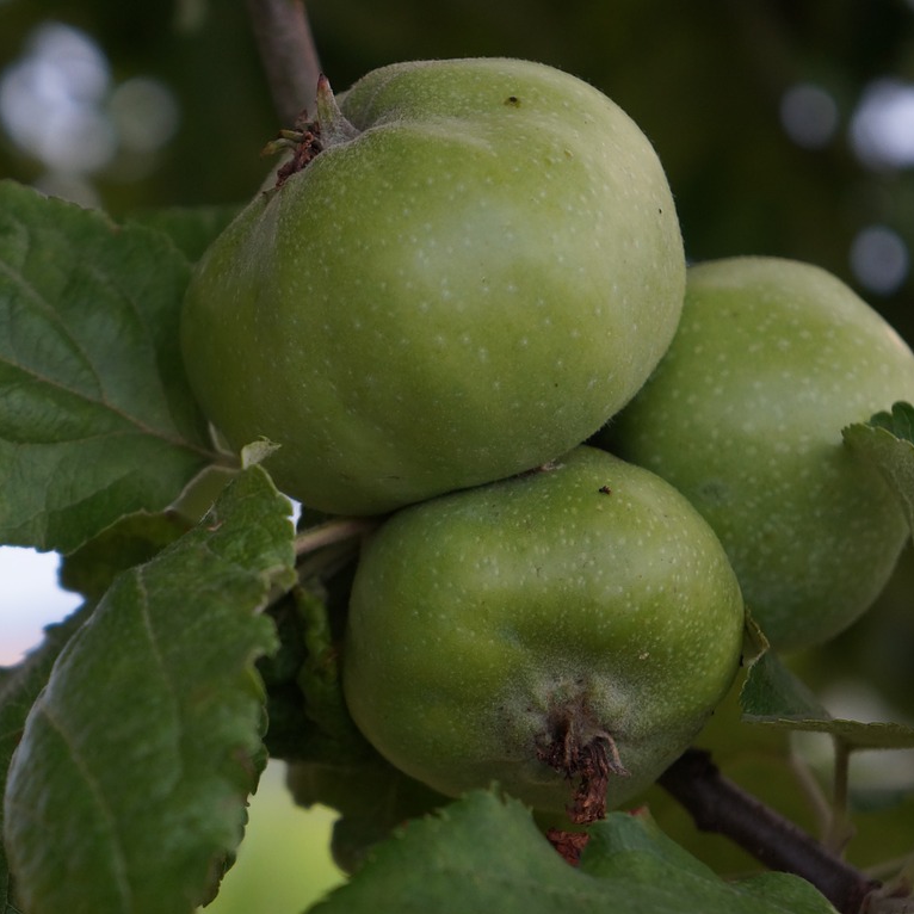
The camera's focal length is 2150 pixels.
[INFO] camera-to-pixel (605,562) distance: 10.1 inches
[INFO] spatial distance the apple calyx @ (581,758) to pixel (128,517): 2.8 inches
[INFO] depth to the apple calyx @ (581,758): 10.3 inches
